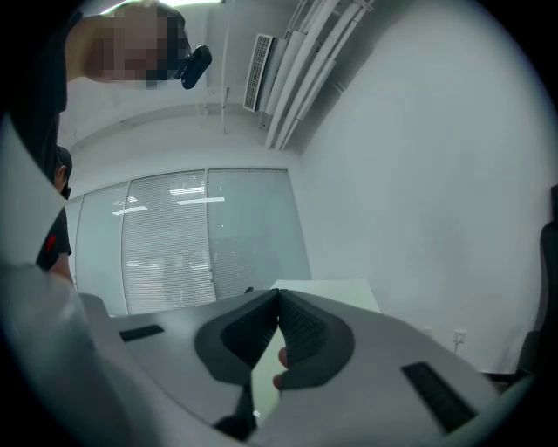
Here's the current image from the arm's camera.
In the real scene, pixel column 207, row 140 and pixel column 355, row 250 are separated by 2.21m, point to point.
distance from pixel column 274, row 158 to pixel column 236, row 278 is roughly 1.56m
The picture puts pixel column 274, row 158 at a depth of 1.70m.
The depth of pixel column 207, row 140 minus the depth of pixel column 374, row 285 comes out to 0.55m.
